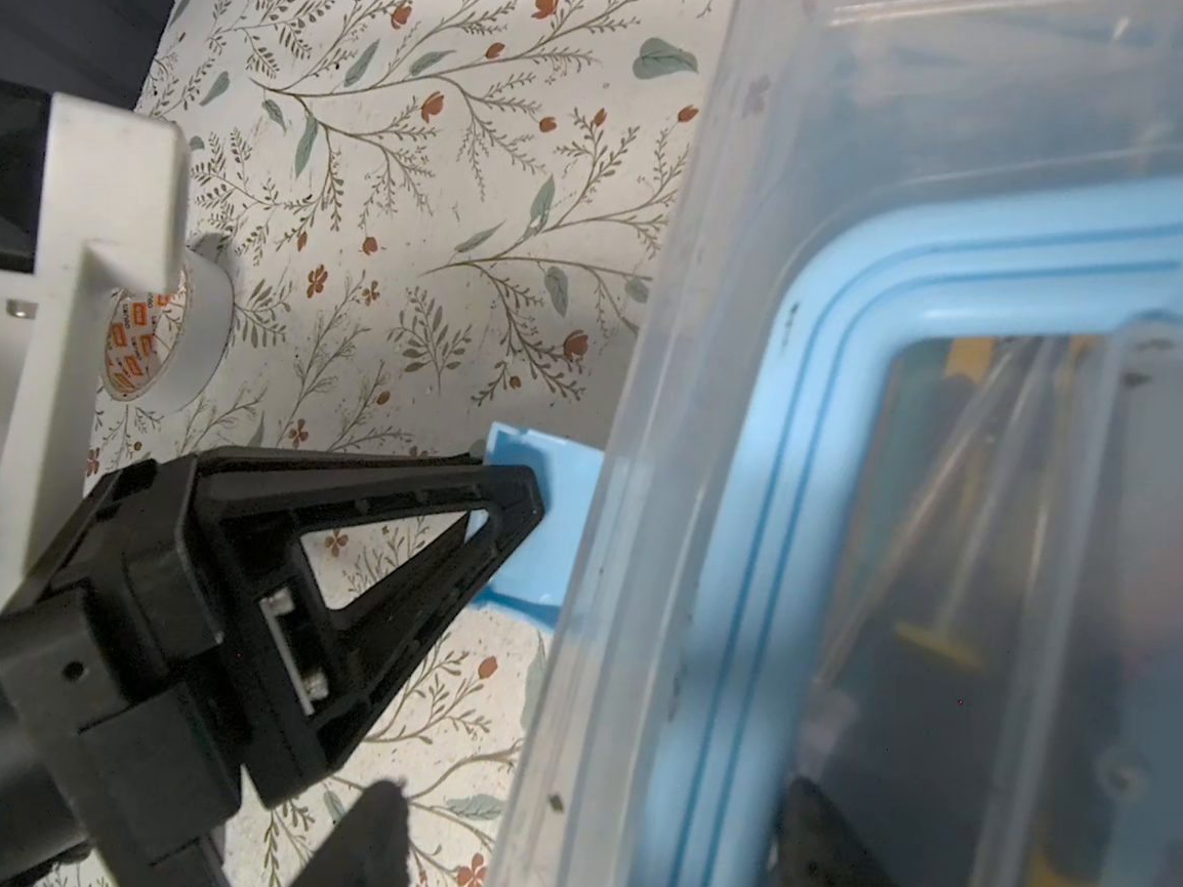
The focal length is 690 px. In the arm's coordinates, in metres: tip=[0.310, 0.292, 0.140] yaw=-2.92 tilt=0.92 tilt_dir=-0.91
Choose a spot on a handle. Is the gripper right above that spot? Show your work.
Handle: at (975, 265)
Where the gripper would land: (803, 743)
Error right in the image ≈ 0.058 m
Error up in the image ≈ 0.063 m
Image right, in the arm's axes = (cos(yaw), sin(yaw)) = (cos(-2.92), sin(-2.92)) = (-0.976, -0.220)
Image up, in the arm's axes = (-sin(yaw), cos(yaw)) = (0.220, -0.976)
Move = error right × image right + error up × image up = 0.058 × (-0.976, -0.220) + 0.063 × (0.220, -0.976) = (-0.043, -0.074) m
Goal = tip + move = (0.310, 0.292) + (-0.043, -0.074) = (0.267, 0.218) m
Distance to move = √((-0.043)² + (-0.074)²) = 0.086 m
Lined up (within 0.02 m)? 0.086 ≥ 0.02, so no
